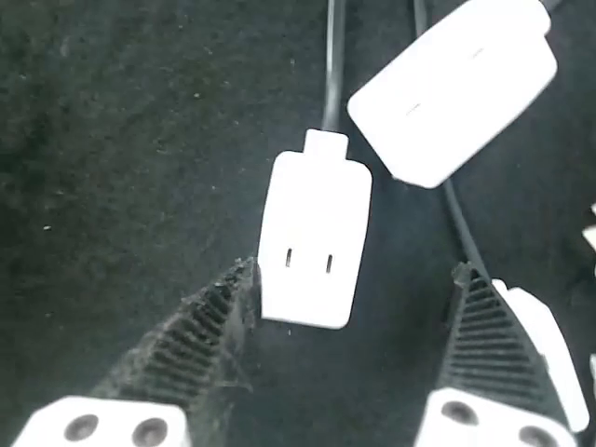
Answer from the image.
> The outlet socket: how long?
2.2 inches
> How wide is the outlet socket from the gripper's point of view?
1.2 inches
> What's the straight distance from the outlet socket at (312,244) over to the corded block at (456,88)?
2.2 inches
